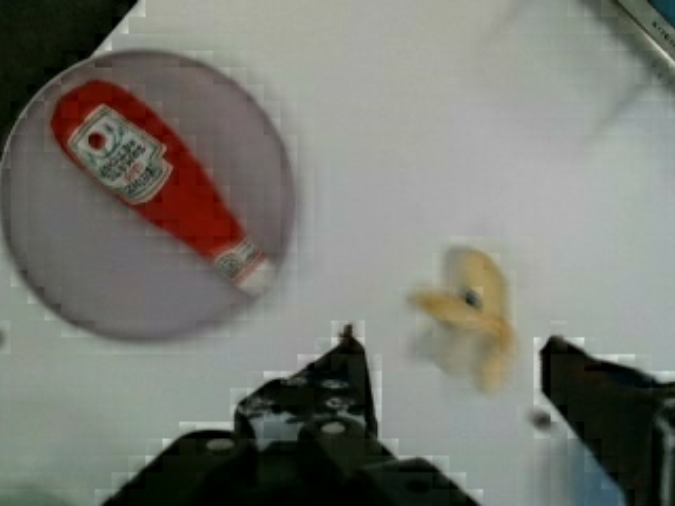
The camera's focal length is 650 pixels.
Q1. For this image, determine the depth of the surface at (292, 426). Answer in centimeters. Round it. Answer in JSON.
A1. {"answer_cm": 11}

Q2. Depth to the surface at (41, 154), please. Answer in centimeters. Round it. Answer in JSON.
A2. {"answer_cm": 55}

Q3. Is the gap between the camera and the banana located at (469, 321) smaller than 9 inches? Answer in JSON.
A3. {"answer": false}

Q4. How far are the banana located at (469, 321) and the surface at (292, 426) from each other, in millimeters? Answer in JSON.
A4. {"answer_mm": 477}

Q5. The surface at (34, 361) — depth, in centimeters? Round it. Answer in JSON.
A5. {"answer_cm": 56}

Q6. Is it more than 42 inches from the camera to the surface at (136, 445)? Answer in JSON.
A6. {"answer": false}

